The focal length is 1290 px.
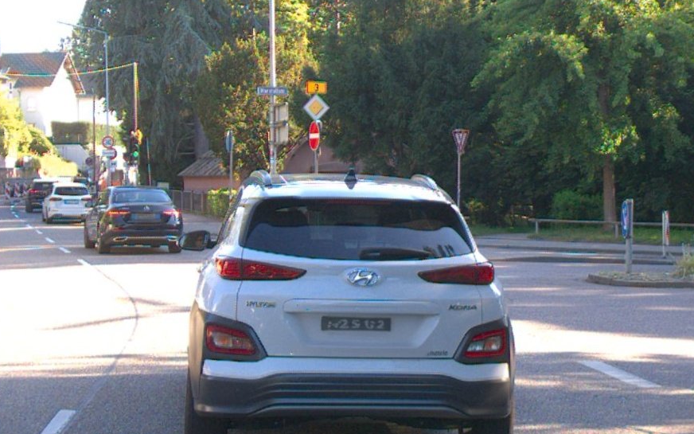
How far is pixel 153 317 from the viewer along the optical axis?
47.9ft

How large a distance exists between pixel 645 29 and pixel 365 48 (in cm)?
963

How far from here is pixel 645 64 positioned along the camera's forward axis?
130 ft

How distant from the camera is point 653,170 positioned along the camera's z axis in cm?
4720

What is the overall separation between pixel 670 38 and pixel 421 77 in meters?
7.79

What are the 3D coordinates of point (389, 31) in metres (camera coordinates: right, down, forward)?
(1.43, -5.87, 42.47)

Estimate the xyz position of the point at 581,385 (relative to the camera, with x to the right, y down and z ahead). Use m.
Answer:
(1.87, 1.27, 10.28)

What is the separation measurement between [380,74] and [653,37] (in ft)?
28.8

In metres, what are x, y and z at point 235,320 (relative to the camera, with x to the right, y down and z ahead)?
(-0.55, 0.48, 6.34)

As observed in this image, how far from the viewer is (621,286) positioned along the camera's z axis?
20403 mm

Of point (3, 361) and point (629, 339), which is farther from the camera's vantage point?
point (629, 339)

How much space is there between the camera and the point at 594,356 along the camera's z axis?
473 inches

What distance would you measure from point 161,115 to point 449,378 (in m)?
60.9

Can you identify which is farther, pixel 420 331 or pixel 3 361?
pixel 3 361

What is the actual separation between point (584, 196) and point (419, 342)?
49.4 metres

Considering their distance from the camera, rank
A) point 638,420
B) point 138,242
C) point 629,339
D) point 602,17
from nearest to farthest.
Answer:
point 638,420
point 629,339
point 138,242
point 602,17

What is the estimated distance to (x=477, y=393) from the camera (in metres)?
6.33

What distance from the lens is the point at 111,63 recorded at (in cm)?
6604

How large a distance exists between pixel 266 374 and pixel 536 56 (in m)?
33.7

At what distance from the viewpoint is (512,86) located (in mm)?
38737

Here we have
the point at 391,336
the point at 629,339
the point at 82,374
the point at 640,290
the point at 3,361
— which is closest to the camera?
the point at 391,336

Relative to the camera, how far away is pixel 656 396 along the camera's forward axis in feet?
31.6

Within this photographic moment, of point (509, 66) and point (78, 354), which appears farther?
point (509, 66)
